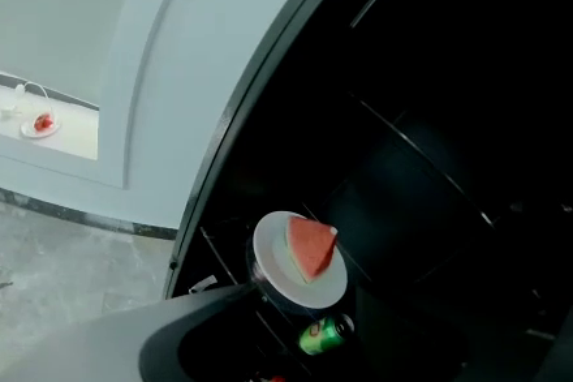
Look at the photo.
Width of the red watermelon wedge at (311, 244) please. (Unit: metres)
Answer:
My estimate is 0.059 m.
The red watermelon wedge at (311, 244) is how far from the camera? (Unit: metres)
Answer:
0.249 m or so.
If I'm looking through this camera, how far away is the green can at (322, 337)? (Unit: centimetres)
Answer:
Roughly 33.4 cm.
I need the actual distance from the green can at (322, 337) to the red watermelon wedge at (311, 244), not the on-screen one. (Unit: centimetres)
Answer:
Roughly 23.6 cm.
